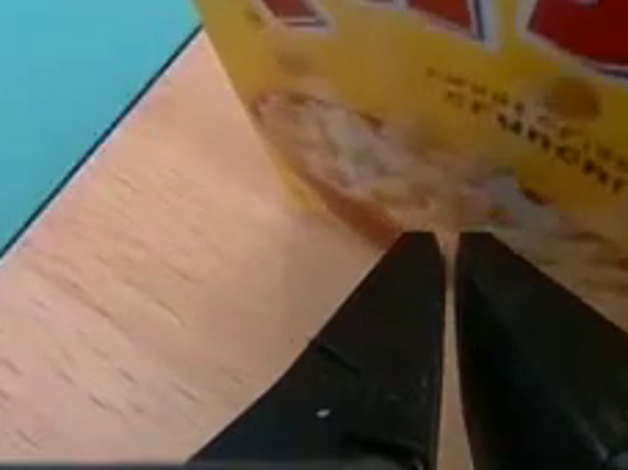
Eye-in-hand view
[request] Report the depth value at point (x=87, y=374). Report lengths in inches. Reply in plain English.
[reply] Looks like 5.8 inches.
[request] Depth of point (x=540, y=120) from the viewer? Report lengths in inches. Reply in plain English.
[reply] Looks like 3.4 inches.
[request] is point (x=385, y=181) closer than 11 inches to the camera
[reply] Yes
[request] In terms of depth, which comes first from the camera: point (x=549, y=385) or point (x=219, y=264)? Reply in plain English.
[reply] Point (x=549, y=385) is nearer.
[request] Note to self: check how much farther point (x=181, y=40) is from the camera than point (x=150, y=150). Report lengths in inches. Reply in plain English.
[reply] Point (x=181, y=40) is 2.9 inches farther back.
